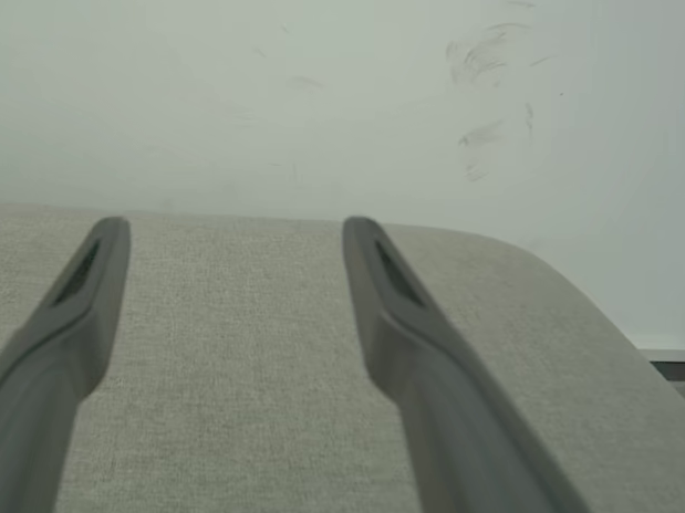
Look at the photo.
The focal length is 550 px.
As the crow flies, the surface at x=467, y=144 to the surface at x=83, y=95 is 43.6 cm.
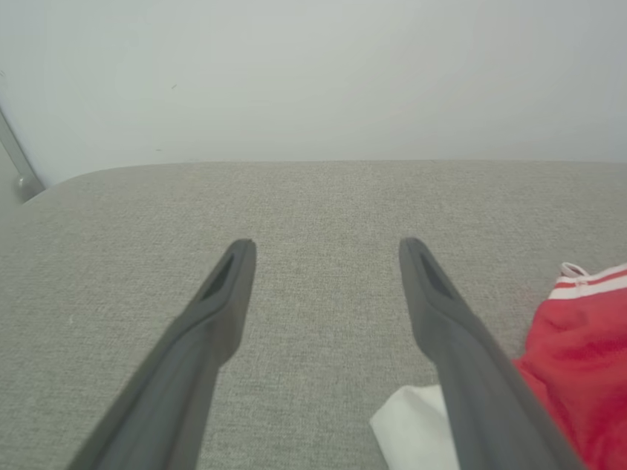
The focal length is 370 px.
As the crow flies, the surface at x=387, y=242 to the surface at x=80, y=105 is 63.2 cm.
